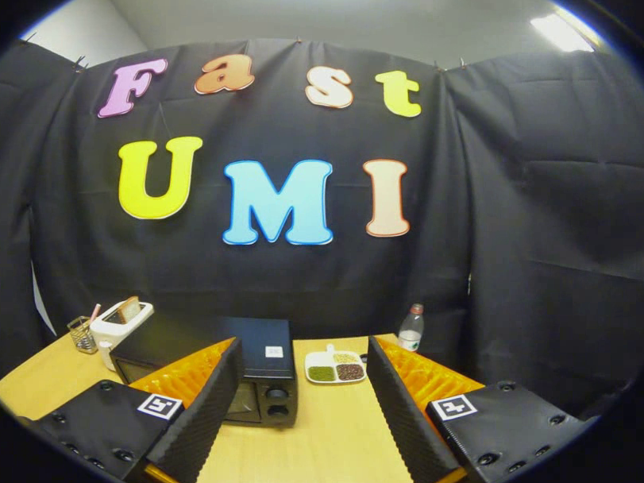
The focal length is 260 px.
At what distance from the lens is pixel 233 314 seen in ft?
2.818

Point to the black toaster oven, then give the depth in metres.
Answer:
(261, 342), 0.451 metres

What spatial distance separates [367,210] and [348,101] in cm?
54.5

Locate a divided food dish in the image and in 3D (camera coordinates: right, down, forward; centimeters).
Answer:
(335, 367), at (3.9, 38.3, 61.6)

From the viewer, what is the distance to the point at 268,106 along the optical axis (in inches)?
33.62

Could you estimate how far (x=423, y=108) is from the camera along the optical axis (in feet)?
3.312

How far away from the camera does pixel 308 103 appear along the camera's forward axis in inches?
35.17

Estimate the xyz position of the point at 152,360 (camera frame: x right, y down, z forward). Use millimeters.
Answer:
(-283, 231, 326)

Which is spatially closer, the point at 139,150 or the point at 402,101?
the point at 139,150

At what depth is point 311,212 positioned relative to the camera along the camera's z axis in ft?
2.965

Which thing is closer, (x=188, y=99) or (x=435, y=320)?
(x=188, y=99)

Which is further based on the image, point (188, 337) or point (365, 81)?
point (365, 81)

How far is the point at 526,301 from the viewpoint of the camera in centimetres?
74.5

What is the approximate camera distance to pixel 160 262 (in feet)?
2.576

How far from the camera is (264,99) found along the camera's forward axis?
848 millimetres

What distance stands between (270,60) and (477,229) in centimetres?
119.1

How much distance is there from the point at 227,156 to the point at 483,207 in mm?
1010

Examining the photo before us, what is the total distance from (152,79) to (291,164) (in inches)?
30.92

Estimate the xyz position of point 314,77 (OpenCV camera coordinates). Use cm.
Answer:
(-2.2, -80.6, 90.6)

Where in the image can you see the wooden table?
[306, 455]
